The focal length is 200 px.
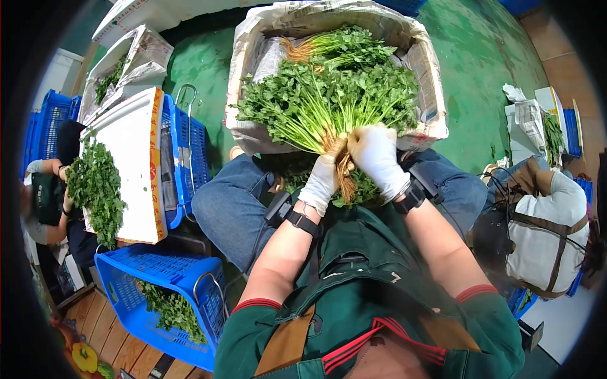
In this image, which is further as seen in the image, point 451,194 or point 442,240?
point 451,194

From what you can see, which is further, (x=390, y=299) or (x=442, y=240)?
(x=442, y=240)

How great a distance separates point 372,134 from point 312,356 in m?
0.31

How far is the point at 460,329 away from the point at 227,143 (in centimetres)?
89.6

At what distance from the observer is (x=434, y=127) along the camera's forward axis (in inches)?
17.10

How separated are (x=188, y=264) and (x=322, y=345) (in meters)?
0.61

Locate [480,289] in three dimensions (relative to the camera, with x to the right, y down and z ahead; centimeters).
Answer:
(21.0, 12.0, 16.0)

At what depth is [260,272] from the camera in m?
0.30

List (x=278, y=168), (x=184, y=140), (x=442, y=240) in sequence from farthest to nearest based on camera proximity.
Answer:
(x=278, y=168)
(x=184, y=140)
(x=442, y=240)

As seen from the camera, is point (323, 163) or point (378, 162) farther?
point (323, 163)

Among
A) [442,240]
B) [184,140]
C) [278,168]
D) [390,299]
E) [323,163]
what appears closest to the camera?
[390,299]

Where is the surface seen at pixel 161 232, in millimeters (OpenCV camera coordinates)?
(-437, 104, 416)

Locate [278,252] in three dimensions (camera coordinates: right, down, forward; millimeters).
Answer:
(-67, 101, 331)

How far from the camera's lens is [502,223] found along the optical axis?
0.41 metres

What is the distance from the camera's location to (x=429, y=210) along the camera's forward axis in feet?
0.94

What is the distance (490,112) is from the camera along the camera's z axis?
26.86 inches

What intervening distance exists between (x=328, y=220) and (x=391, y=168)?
0.26m

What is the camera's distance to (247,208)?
0.35 meters

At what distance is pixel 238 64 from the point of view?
399mm

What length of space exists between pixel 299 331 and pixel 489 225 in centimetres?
69.2

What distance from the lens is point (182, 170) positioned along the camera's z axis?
0.46 m

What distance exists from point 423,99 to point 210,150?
84.9 cm

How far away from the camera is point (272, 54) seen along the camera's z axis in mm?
481
